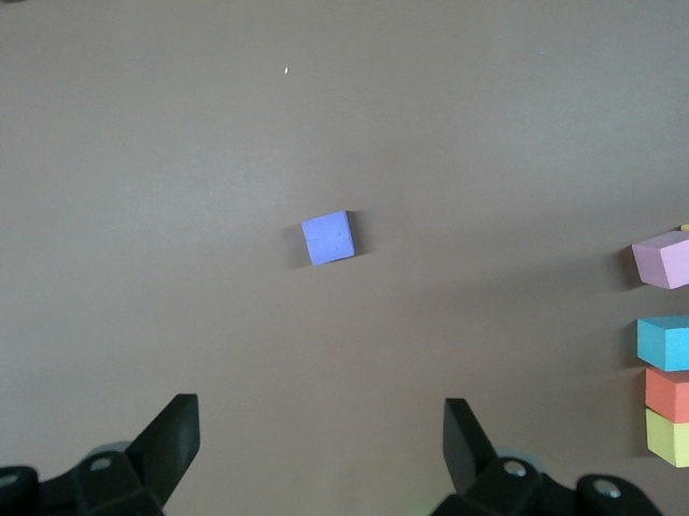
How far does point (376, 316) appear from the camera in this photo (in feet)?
2.08

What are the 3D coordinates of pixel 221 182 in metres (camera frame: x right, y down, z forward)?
(-0.186, -0.119, 0.613)

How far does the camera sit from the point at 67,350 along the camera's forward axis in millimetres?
656

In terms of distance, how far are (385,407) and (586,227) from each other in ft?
1.33

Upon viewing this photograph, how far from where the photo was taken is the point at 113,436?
67.4 centimetres

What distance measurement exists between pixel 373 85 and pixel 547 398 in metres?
0.54

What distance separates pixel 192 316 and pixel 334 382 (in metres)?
0.24

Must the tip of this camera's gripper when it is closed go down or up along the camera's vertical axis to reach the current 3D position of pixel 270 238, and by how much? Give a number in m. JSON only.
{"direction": "up", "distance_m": 0.099}

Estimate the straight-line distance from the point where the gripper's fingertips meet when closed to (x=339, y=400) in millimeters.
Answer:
514

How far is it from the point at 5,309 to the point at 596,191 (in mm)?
917

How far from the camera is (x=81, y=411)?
0.67 meters

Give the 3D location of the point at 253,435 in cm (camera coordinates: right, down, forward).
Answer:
(-15.2, 27.9, 66.7)

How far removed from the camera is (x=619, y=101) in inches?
22.95

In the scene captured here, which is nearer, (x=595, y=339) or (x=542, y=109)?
(x=542, y=109)

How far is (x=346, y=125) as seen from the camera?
597 mm

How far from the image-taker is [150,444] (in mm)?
117

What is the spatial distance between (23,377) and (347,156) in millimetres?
625

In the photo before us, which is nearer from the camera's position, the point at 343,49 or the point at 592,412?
the point at 343,49

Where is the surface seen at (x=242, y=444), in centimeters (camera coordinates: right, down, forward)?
(-17.0, 29.4, 67.0)

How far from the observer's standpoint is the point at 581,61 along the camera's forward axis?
577mm

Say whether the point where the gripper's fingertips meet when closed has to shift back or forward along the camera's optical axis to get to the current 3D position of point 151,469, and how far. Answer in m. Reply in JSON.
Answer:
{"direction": "back", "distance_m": 0.043}

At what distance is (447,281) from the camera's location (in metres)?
0.62

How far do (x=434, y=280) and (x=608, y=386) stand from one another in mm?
320

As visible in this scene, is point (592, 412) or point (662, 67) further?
point (592, 412)

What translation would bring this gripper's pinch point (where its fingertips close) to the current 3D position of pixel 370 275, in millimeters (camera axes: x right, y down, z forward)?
(45, -43, 462)
